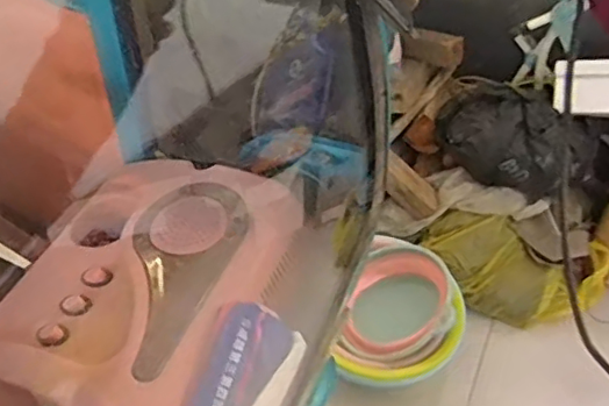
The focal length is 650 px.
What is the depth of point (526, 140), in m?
1.405
